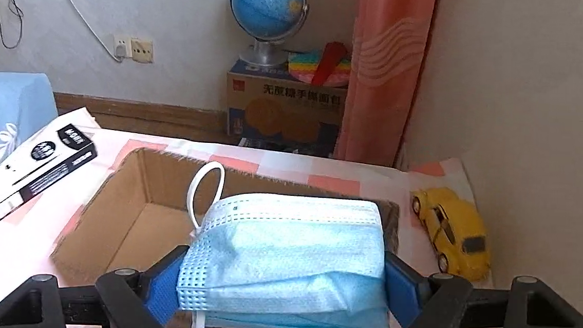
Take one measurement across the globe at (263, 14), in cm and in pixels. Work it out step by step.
Physical span ≈ 19.3 cm
Opposite edges: (236, 20), (307, 6)
Apparent span = sqrt((307 - 236)^2 + (20 - 6)^2) = 72 px
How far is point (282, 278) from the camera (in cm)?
11.9
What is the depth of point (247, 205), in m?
0.14
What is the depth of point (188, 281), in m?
0.12
